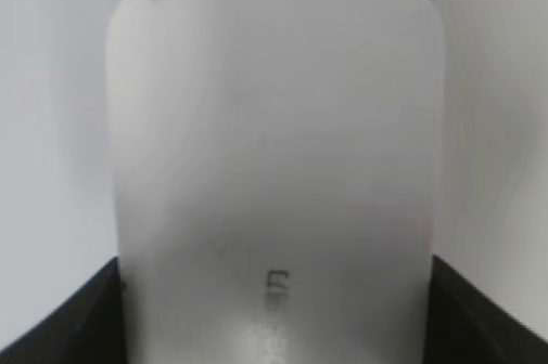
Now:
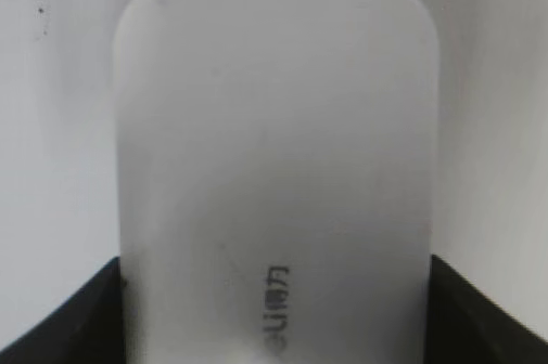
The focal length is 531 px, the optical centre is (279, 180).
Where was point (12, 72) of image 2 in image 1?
out of view
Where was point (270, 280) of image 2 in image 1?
moved
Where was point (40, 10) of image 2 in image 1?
out of view
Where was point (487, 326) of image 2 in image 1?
on the gripper
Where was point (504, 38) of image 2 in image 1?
out of view
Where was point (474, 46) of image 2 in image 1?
out of view
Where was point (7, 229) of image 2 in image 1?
out of view
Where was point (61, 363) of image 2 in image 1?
on the gripper
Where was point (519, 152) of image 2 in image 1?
out of view
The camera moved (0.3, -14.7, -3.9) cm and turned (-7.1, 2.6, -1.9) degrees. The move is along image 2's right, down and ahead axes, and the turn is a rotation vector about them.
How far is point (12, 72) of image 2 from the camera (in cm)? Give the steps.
In image 1: out of view, so can't triangulate
Depth by eye ≈ 16.4 cm
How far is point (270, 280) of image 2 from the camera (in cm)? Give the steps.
In image 1: it moved, so can't triangulate
Depth by eye ≈ 10.7 cm
